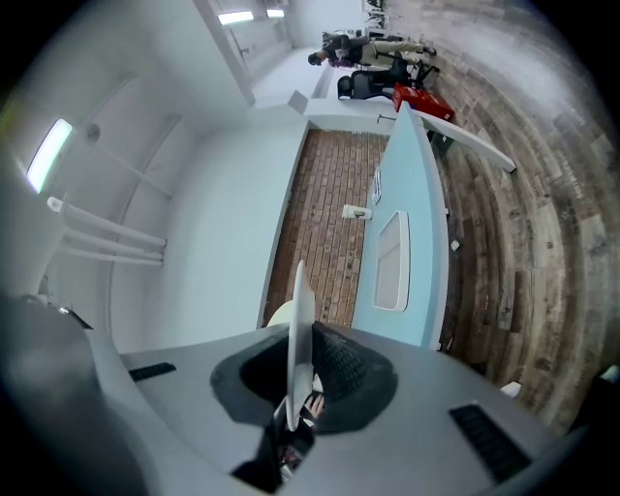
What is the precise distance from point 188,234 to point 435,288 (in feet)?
5.830

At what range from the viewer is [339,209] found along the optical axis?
1184 mm

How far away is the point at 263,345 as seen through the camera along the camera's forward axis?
67mm

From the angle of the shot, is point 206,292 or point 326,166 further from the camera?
point 326,166

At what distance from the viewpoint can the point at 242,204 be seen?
1182 millimetres

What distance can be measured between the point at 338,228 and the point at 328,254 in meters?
0.228

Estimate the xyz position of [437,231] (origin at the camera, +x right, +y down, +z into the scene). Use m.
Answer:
(0.295, -0.049, 0.271)

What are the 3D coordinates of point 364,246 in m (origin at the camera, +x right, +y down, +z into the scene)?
(0.412, -0.042, 1.043)

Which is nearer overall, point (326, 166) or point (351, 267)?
point (351, 267)

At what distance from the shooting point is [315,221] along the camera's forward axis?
1.195 m

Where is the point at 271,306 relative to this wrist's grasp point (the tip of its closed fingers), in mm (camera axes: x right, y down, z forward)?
(-290, 380, 996)

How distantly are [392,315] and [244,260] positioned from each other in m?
1.018

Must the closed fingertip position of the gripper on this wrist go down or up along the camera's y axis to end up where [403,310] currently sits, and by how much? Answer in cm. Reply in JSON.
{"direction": "down", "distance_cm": 10.3}

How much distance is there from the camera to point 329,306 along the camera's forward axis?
104.0 cm

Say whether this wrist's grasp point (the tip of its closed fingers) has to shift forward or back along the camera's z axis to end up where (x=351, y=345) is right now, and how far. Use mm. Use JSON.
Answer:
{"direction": "back", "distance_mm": 37}

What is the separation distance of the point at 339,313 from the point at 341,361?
3.426ft

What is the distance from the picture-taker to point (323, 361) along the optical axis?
8.9 cm

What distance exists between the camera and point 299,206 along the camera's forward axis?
1.245 metres

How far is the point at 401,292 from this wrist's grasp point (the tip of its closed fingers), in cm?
34.8

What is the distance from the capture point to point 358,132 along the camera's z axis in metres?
1.353

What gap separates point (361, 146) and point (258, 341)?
5.876ft

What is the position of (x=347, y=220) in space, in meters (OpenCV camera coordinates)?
(0.311, -0.259, 1.155)

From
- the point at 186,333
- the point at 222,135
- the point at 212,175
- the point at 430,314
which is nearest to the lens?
the point at 430,314

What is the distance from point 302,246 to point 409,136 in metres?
0.962

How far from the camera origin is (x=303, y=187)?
128.1 centimetres

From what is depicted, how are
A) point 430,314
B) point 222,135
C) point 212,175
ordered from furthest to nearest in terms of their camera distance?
point 222,135 > point 212,175 > point 430,314

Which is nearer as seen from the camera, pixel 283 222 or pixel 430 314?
pixel 430 314
